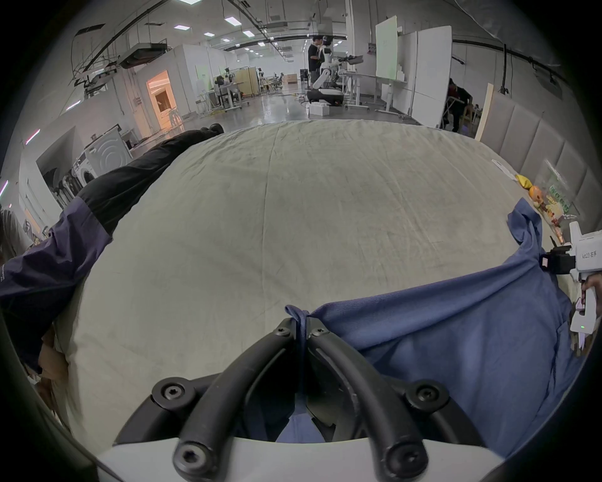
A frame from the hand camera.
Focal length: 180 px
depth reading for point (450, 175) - 31.6 centimetres.
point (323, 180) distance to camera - 30.6 centimetres.
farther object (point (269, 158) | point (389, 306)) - Point (269, 158).
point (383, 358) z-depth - 12.5 centimetres.
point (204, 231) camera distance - 25.1 centimetres.
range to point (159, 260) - 22.1 centimetres.
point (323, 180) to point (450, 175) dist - 32.7 centimetres.
